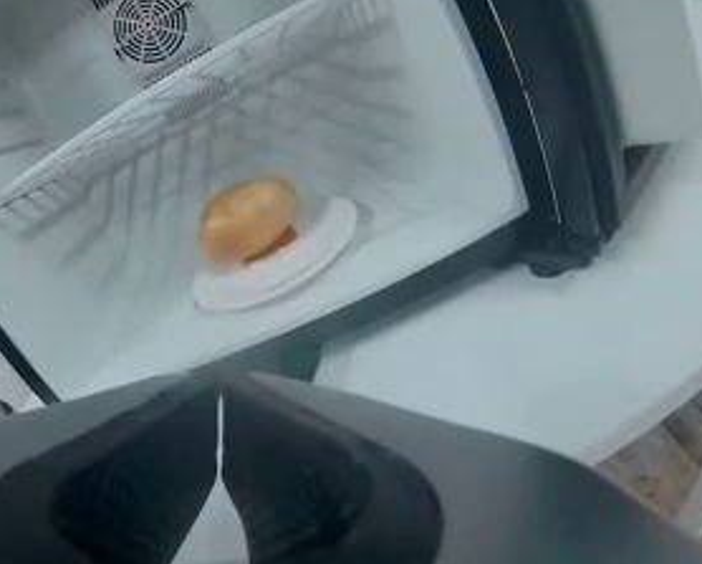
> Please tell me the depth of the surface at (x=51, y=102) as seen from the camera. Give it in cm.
~30.6 cm
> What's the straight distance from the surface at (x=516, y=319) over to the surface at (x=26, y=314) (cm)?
~35.7 cm
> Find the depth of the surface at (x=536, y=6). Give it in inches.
~6.1 in
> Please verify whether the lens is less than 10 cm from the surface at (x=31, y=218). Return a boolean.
false
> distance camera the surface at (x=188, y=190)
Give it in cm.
~39.6 cm
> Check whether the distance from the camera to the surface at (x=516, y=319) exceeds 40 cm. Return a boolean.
false
